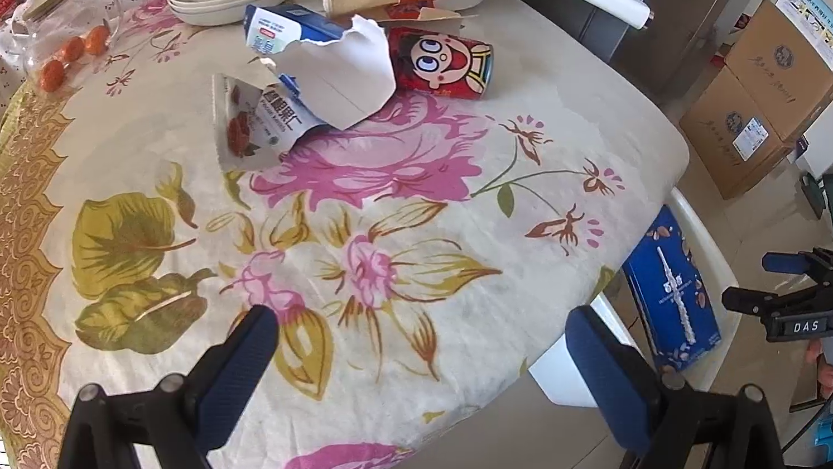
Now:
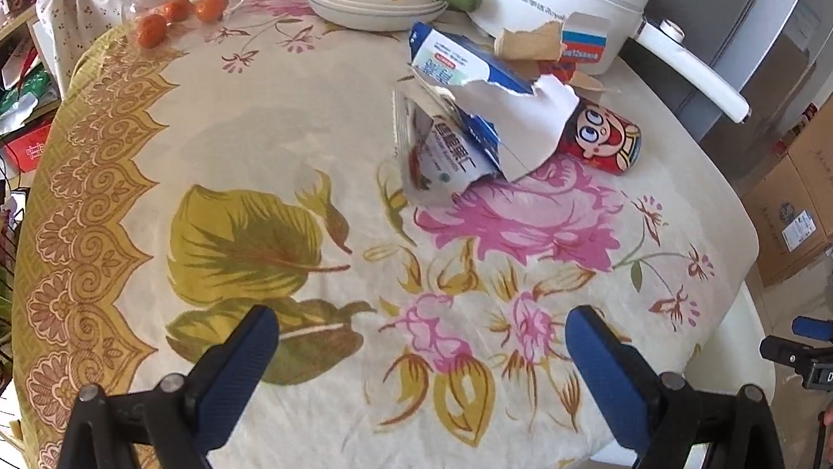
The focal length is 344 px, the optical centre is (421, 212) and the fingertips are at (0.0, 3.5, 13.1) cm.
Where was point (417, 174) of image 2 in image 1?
[241, 143]
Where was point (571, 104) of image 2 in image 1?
[383, 37]
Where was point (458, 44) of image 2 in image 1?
[277, 14]
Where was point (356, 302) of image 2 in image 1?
[201, 270]
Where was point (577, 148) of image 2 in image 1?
[420, 81]
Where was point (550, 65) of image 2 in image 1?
[392, 8]
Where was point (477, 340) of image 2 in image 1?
[310, 290]
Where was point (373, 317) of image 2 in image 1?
[214, 281]
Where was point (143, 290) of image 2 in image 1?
[58, 297]
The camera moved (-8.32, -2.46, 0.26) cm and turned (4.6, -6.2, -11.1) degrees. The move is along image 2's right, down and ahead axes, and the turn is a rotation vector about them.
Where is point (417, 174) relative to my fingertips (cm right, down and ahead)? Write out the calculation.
Same point in image 1: (241, 143)
Lens distortion: too large to triangulate
Estimated depth ~ 21.4 cm
Right of the camera = (x - centre x) * depth / focal length = (417 - 421) * 21.4 / 344 = -0.2 cm
Down from the camera = (y - centre y) * depth / focal length = (174 - 212) * 21.4 / 344 = -2.4 cm
Offset = (right, down, depth) - fingertips = (-0.2, -2.4, 21.4) - (0.0, 3.5, 13.1) = (-0.2, -5.9, 8.3) cm
Would closing now pinch that exact spot? no
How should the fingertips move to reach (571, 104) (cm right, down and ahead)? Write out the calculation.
Same point in image 1: (383, 37)
Lens distortion: too large to triangulate
Estimated depth ~ 21.6 cm
Right of the camera ~ 10.6 cm
Down from the camera ~ -7.6 cm
Offset = (right, down, depth) - fingertips = (10.6, -7.6, 21.6) - (0.0, 3.5, 13.1) = (10.6, -11.1, 8.5) cm
Would closing now pinch that exact spot? no
